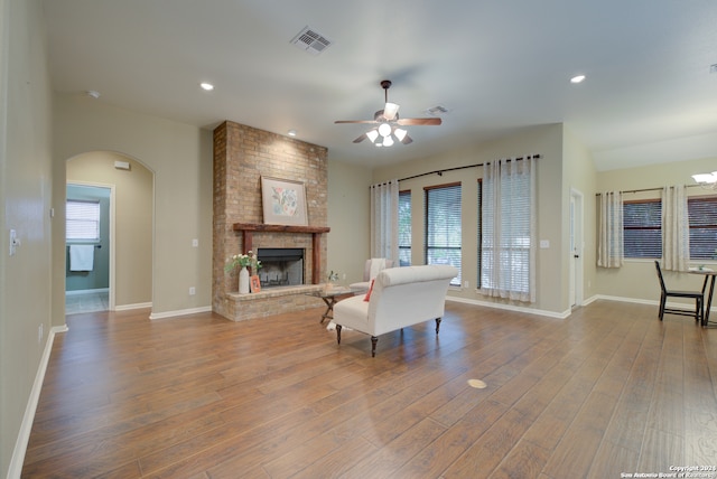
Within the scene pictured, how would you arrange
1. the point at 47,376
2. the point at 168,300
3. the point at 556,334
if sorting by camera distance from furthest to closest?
1. the point at 168,300
2. the point at 556,334
3. the point at 47,376

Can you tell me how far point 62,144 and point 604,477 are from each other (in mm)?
6083

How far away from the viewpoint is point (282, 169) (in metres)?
5.30

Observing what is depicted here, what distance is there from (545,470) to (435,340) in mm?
2005

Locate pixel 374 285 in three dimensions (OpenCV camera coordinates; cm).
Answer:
(16, 46, 292)

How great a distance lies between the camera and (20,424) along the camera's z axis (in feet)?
5.43

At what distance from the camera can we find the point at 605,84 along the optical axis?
11.3 feet

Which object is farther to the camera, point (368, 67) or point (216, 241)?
point (216, 241)

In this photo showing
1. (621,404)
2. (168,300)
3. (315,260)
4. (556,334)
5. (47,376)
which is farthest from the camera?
(315,260)

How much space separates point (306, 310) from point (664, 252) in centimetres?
670

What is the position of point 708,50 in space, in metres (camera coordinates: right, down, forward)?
(3.31, -1.79, 2.81)

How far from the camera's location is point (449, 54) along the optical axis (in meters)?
2.94

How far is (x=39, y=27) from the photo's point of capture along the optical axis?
2.31 meters

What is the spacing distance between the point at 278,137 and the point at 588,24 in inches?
170

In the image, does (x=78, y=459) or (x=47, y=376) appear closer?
(x=78, y=459)

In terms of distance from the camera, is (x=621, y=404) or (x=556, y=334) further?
(x=556, y=334)

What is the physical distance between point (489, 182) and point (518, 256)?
1400 mm

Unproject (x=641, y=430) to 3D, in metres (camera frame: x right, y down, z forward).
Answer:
(1.77, 1.20, 1.86)

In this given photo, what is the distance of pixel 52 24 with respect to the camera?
2559mm

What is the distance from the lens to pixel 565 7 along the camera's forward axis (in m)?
2.34

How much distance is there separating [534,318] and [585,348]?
1.31 meters

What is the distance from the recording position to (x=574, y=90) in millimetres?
3613

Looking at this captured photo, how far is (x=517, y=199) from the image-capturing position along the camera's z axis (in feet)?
16.6
